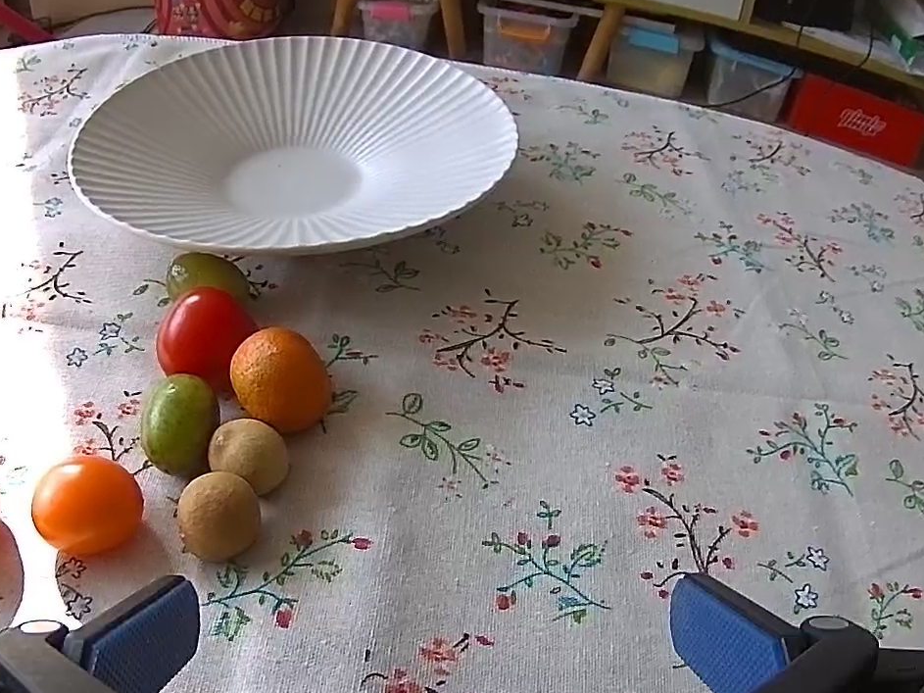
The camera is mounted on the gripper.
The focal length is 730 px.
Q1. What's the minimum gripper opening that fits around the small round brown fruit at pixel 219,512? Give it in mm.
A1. 25

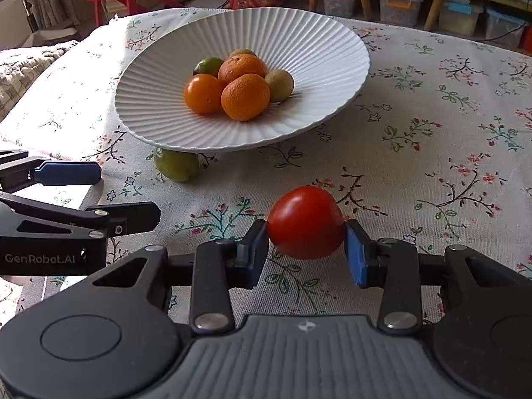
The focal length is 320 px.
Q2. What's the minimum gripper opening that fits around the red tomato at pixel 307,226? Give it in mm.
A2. 31

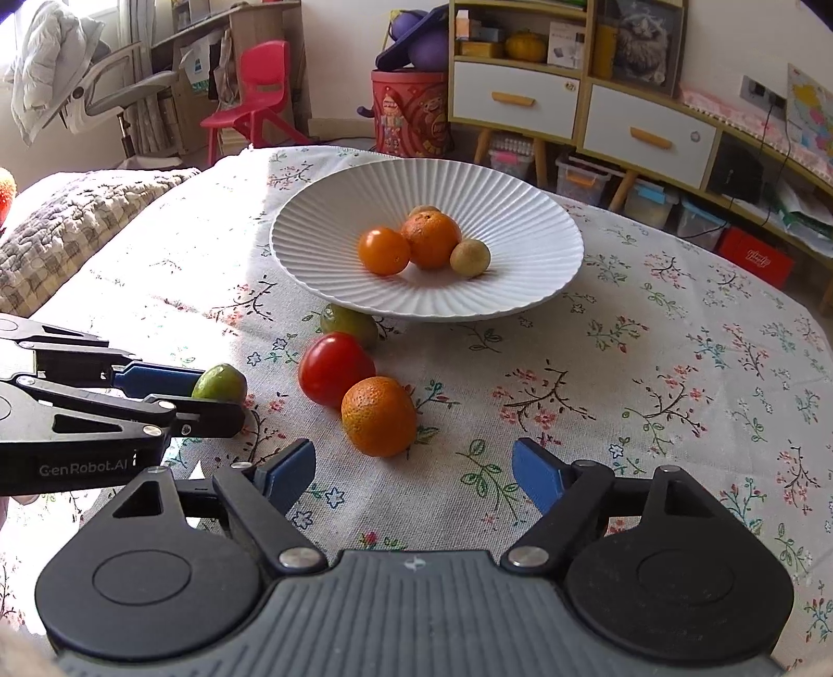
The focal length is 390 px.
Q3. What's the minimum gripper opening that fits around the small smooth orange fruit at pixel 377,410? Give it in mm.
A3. 32

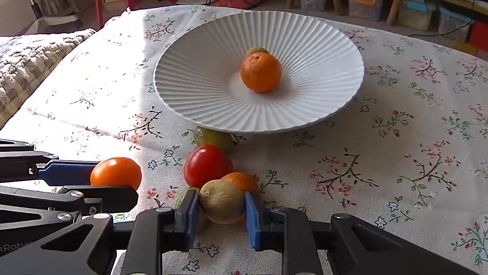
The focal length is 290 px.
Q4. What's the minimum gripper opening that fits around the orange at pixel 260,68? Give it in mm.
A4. 42

